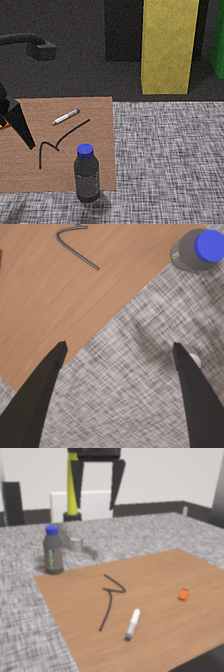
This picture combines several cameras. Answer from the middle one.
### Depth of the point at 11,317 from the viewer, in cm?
about 33.1 centimetres

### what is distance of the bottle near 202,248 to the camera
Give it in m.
about 0.141 metres

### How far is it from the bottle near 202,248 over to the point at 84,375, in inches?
about 11.1 inches

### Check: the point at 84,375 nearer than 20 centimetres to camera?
no

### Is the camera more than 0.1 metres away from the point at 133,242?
yes

